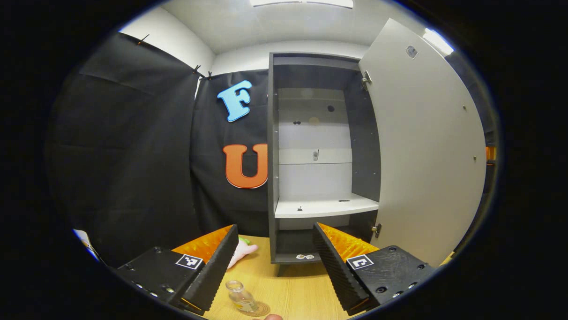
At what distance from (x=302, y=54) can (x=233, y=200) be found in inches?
35.57

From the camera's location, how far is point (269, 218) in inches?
14.86

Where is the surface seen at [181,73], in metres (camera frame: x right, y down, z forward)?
(-0.707, -0.680, 0.688)

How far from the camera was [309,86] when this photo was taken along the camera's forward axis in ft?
2.121

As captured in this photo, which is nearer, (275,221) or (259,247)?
(275,221)

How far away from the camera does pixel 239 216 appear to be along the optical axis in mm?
830

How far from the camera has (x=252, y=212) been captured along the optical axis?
819 millimetres

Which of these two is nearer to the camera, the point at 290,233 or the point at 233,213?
the point at 290,233

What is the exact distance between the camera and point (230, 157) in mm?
852

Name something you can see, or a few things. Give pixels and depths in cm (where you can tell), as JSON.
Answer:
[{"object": "round coaster", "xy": [258, 309]}, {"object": "bottle", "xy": [240, 297]}, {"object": "bench", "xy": [290, 294]}, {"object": "pink plush toy", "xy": [239, 253], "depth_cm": 47.8}, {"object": "cabinet", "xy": [319, 154], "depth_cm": 64.7}]

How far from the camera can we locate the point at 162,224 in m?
0.578

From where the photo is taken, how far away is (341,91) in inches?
26.48

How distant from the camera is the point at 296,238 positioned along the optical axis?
1.773ft

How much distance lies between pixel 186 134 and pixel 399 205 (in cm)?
110.4

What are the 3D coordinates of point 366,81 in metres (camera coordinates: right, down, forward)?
(0.303, -0.319, 0.414)

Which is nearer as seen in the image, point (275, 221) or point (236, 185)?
point (275, 221)

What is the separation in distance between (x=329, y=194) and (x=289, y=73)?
60.1 centimetres

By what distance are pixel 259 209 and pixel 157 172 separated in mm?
647
